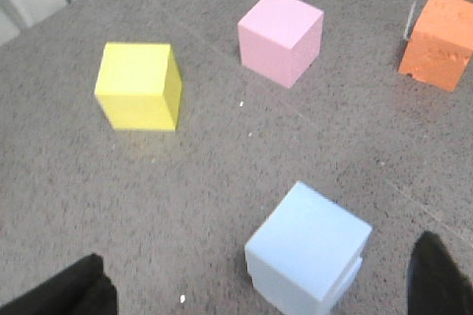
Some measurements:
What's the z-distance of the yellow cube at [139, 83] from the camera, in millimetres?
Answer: 436
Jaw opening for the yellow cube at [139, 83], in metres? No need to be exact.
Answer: 0.08
